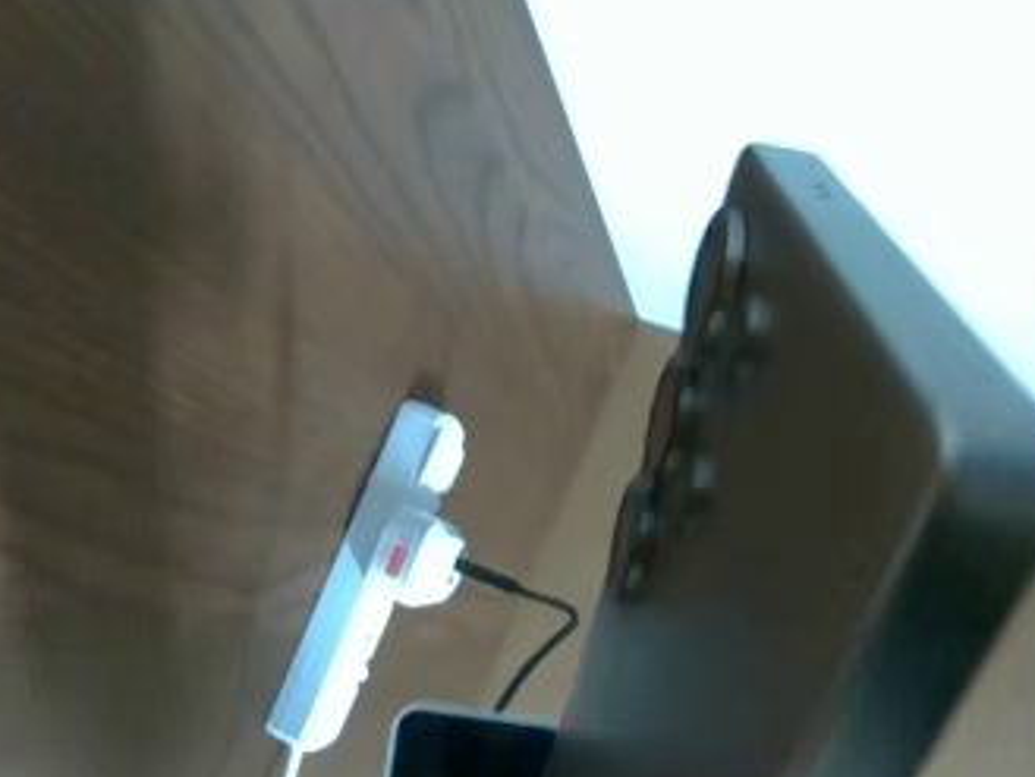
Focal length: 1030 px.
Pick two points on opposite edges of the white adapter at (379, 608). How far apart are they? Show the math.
Real size ≈ 20.9 cm
Edges: (323, 747), (456, 421)
Size in pixels = sqrt((456 - 323)^2 + (747 - 421)^2) = 352 px
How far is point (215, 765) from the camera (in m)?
0.547
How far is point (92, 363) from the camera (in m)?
0.346
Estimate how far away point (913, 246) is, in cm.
62.7
